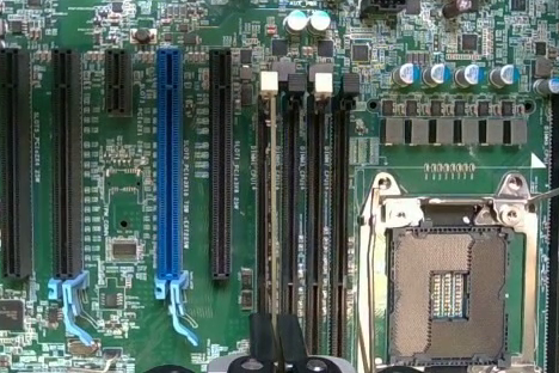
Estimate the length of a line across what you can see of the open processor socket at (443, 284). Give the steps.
Real size ≈ 7.7 cm
Edge pixels: (358, 284), (535, 284)
Apparent size = 535 - 358 = 177 px
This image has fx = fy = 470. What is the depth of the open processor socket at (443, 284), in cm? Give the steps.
Distance from the camera = focal length · real size / apparent size = 470 · 7.7 / 177 = 20.4 cm
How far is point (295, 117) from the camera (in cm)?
19.4
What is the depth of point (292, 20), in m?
0.19
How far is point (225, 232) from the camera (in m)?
0.19
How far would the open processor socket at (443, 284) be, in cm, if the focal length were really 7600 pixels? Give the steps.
Distance from the camera = focal length · real size / apparent size = 7600 · 7.7 / 177 = 330.6 cm
